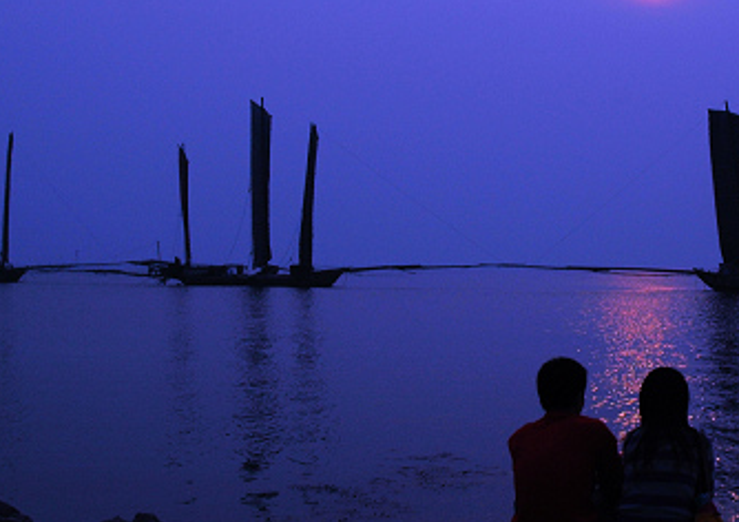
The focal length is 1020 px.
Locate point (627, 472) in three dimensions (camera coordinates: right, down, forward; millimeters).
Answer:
(1254, 1043, 4925)

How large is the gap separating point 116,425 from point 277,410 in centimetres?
248

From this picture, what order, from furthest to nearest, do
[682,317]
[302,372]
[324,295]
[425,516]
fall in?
[324,295] > [682,317] > [302,372] > [425,516]

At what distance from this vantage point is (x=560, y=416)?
15.9ft

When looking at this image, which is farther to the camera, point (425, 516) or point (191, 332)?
point (191, 332)

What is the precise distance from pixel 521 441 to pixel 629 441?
1.79 feet

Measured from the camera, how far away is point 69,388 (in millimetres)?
21309

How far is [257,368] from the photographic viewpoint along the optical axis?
25174mm

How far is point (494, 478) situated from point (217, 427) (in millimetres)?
5817

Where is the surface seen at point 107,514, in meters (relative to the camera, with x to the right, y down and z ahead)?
(-2.24, 2.22, 9.77)

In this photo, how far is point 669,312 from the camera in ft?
177

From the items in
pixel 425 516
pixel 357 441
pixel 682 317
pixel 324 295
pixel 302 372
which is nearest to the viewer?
pixel 425 516

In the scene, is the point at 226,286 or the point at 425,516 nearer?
the point at 425,516

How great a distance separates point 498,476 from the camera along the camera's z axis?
1047 cm

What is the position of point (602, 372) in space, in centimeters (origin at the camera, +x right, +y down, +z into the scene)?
(534, 261, 2320)

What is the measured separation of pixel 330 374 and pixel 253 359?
5310mm

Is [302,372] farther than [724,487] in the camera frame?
Yes

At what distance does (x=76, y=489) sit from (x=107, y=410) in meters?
6.88

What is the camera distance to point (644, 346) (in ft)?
104

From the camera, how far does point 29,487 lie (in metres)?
11.2

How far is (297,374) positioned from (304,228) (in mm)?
43938

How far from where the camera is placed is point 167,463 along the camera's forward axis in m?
12.4

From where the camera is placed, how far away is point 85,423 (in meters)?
16.1
